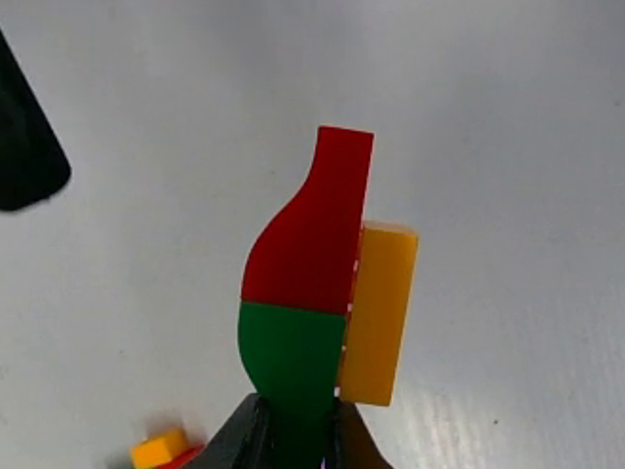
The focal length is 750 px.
### What's the depth to pixel column 217, row 456?
10.5 centimeters

### What's the depth to pixel column 614, row 225?
25.3 centimeters

### What's the depth to pixel column 168, row 164?
29.4 centimeters

### What's the depth to pixel column 249, row 44?
28.5 centimeters

### What's the depth to pixel column 477, row 105?
26.4 centimeters

### What's the depth to pixel column 124, row 361?
30.1 centimeters

### How far is pixel column 200, row 346 from where the picture was taken?
29.2 centimeters

